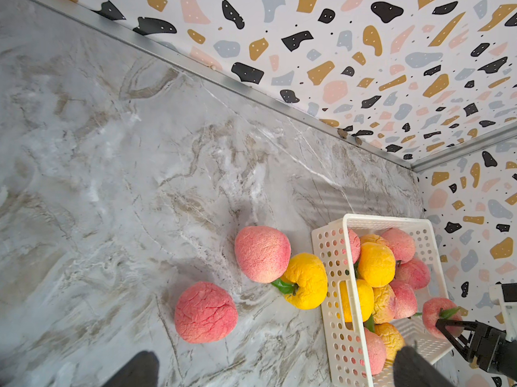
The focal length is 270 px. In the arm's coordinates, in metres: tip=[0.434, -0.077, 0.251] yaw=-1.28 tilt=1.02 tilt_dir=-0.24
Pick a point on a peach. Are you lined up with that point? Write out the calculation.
Peach: at (263, 247)
Spot straight below the gripper: (127, 333)
Gap right in the picture ≈ 0.119 m
Gap up in the picture ≈ 0.087 m
Picture right, in the arm's axes = (cos(yaw), sin(yaw)) = (cos(-1.28), sin(-1.28)) = (0.287, -0.958)
Picture up, in the arm's axes = (-sin(yaw), cos(yaw)) = (0.958, 0.287)
Move = gap right × picture right + gap up × picture up = 0.119 × (0.287, -0.958) + 0.087 × (0.958, 0.287) = (0.117, -0.089) m
Target = tip + move = (0.434, -0.077) + (0.117, -0.089) = (0.551, -0.166) m
Length of the move = √(0.117² + (-0.089)²) = 0.147 m
Lined up (within 0.02 m)? 0.147 ≥ 0.02, so no
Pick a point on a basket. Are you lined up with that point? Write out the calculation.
Basket: at (348, 362)
Spot straight below the gripper: (127, 333)
Gap right in the picture ≈ 0.290 m
Gap up in the picture ≈ -0.046 m
Picture right, in the arm's axes = (cos(yaw), sin(yaw)) = (cos(-1.28), sin(-1.28)) = (0.287, -0.958)
Picture up, in the arm's axes = (-sin(yaw), cos(yaw)) = (0.958, 0.287)
Move = gap right × picture right + gap up × picture up = 0.290 × (0.287, -0.958) + (-0.046) × (0.958, 0.287) = (0.039, -0.291) m
Target = tip + move = (0.434, -0.077) + (0.039, -0.291) = (0.473, -0.368) m
Length of the move = √(0.039² + (-0.291)²) = 0.294 m
Lined up (within 0.02 m)? 0.294 ≥ 0.02, so no
